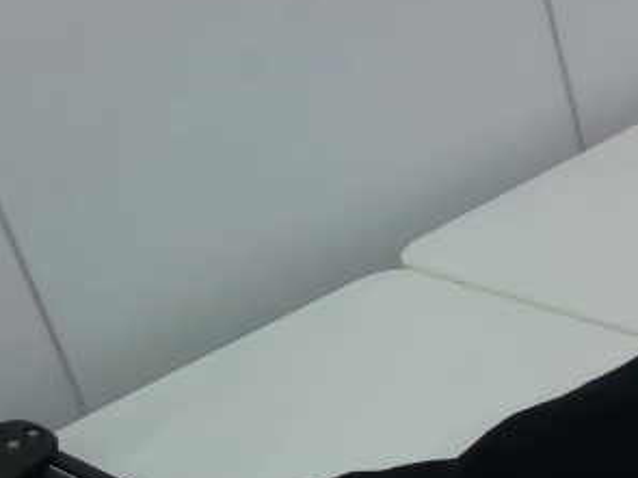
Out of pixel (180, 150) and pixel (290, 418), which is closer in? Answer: pixel (290, 418)
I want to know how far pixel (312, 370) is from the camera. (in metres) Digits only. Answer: 0.723
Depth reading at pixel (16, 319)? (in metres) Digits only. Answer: 0.812
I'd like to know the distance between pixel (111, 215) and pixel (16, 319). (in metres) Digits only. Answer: 0.089
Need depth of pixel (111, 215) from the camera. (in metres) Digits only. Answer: 0.821
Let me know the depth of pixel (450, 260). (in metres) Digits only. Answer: 0.807
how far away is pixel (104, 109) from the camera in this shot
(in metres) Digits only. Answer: 0.803
